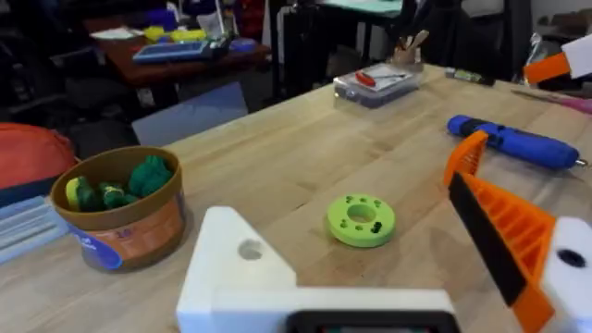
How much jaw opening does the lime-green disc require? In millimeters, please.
86 millimetres
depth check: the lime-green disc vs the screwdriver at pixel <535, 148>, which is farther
the screwdriver
